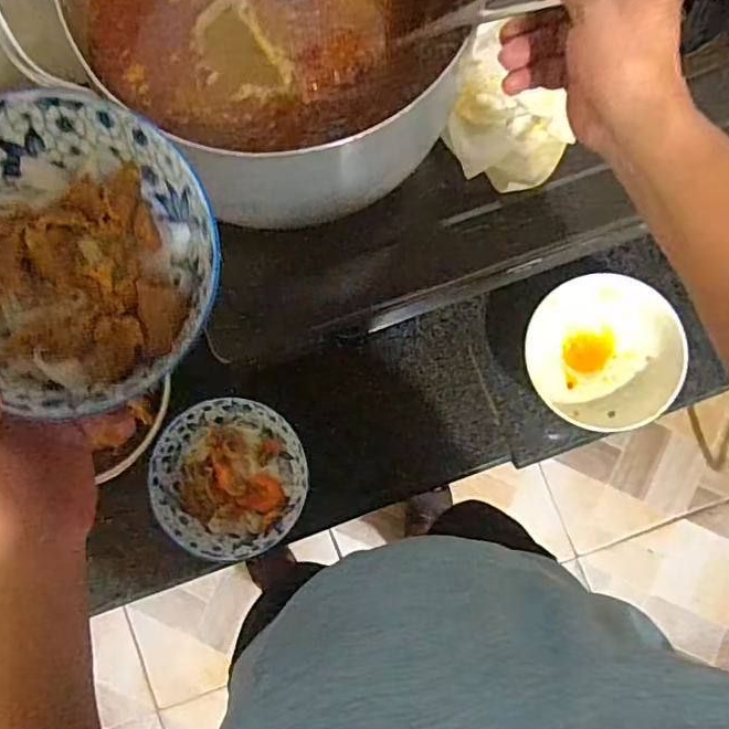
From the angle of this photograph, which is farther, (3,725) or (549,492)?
(549,492)

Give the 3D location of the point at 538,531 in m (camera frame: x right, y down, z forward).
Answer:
(0.371, 0.370, 1.347)

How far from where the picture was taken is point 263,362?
0.66 meters

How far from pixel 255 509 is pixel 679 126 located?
1.635 feet

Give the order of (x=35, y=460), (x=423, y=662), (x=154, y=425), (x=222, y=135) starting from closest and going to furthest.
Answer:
(x=423, y=662), (x=35, y=460), (x=222, y=135), (x=154, y=425)

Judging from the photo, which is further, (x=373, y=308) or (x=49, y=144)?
(x=373, y=308)

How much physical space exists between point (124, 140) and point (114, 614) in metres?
1.19

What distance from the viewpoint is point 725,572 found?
1324mm

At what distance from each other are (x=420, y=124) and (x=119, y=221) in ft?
1.05

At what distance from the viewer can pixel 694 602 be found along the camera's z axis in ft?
4.39

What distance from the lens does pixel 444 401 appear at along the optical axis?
71.8 centimetres

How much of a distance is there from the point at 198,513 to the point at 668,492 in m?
1.16

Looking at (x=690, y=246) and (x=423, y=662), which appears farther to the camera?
(x=690, y=246)

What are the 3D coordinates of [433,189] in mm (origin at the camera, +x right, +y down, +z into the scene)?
(66, -177, 655)

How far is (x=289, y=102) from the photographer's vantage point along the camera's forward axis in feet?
1.75

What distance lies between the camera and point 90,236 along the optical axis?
1.113 ft

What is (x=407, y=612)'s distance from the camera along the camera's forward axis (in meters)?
0.33

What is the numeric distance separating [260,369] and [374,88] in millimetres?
292

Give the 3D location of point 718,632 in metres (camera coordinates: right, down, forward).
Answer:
(0.720, 0.557, 1.289)

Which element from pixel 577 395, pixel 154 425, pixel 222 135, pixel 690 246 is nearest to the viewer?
pixel 690 246

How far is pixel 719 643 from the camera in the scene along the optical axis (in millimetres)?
1283

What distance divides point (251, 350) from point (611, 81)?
40.8 centimetres

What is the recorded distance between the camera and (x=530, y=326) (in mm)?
693
